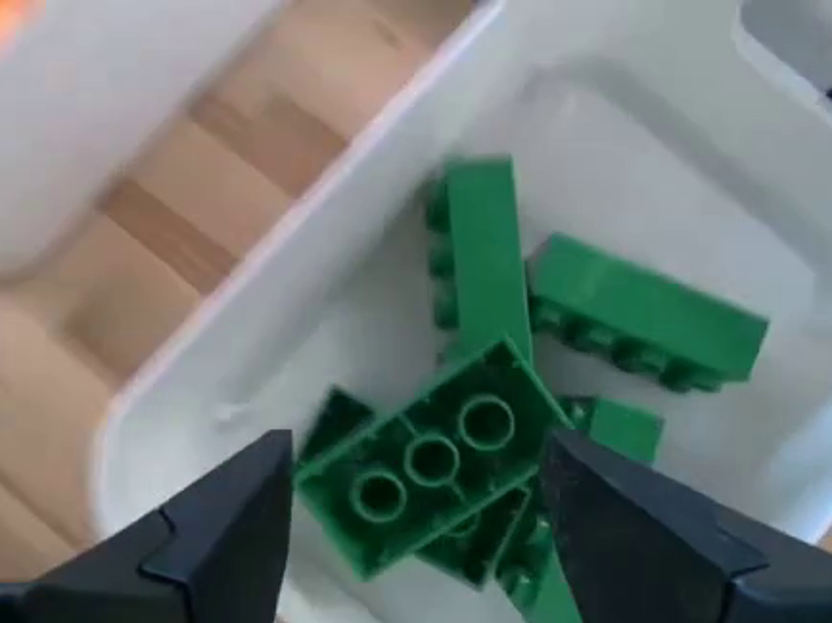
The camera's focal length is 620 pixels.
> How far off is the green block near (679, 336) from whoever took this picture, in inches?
6.8in
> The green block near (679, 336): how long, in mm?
65mm
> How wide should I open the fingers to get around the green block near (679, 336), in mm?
31mm
